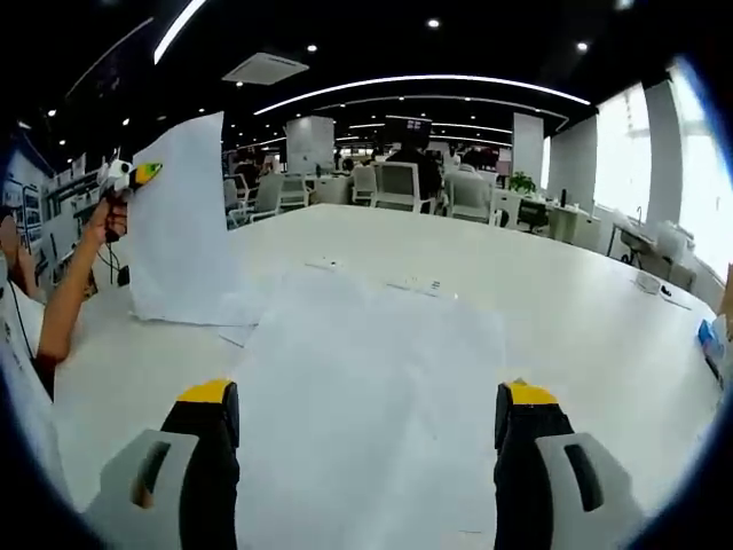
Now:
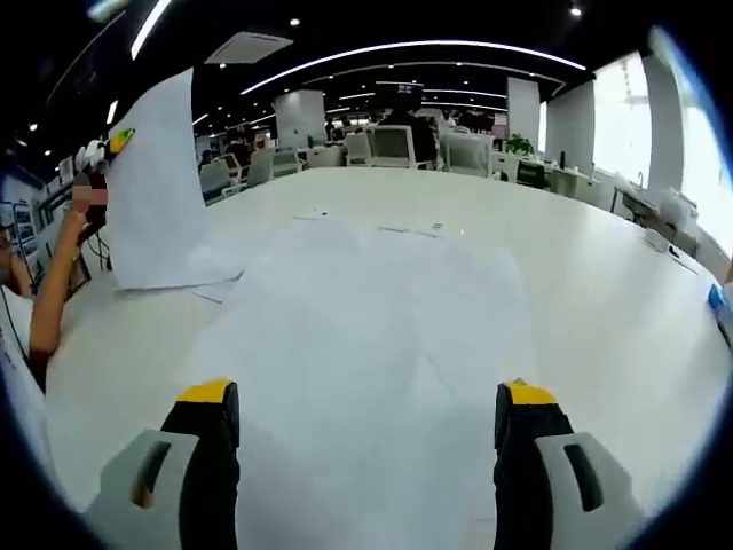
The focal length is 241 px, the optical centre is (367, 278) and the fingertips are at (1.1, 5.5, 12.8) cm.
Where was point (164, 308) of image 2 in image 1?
[181, 340]
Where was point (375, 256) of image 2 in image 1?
[379, 313]
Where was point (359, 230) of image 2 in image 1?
[365, 286]
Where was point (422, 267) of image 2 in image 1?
[420, 327]
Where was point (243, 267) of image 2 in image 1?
[259, 313]
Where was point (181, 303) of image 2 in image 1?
[200, 340]
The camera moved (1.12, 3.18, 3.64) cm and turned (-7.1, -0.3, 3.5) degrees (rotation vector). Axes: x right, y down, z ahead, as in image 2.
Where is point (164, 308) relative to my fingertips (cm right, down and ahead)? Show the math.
Same point in image 1: (181, 340)
Lens distortion: too large to triangulate
Depth ≈ 20.9 cm
Right of the camera ≈ -24.1 cm
Down from the camera ≈ 3.6 cm
Offset = (right, down, depth) − fingertips = (-24.1, 3.6, 20.9) − (1.1, 5.5, 12.8) = (-25.2, -1.9, 8.1) cm
If I closed now, would that point be between the fingertips? no
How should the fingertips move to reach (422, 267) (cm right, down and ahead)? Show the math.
Same point in image 1: (420, 327)
Lens distortion: too large to triangulate
Depth ≈ 25.0 cm
Right of the camera = (x − centre x) × depth ÷ focal length = (422 − 367) × 25.0 ÷ 241 = 5.7 cm
Down from the camera = (y − centre y) × depth ÷ focal length = (267 − 278) × 25.0 ÷ 241 = -1.1 cm
Offset = (right, down, depth) − fingertips = (5.7, -1.1, 25.0) − (1.1, 5.5, 12.8) = (4.6, -6.6, 12.2) cm
If I closed now, would that point be between the fingertips? no
